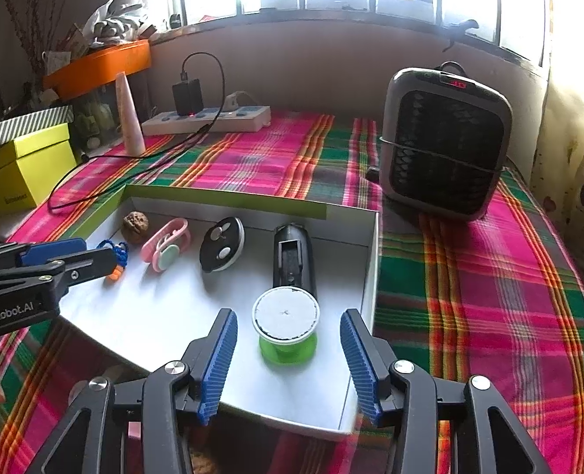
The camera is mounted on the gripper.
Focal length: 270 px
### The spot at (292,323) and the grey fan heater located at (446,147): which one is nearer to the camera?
Looks like the spot at (292,323).

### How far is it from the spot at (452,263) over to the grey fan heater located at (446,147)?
That's roughly 3.8 inches.

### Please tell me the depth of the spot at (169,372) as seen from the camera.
2.8 inches, roughly.

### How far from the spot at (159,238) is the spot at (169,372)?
About 6.1 inches.

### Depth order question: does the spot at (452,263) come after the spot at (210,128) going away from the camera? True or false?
False

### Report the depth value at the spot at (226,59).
19.3 inches.

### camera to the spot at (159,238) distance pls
Close to 7.9 inches.

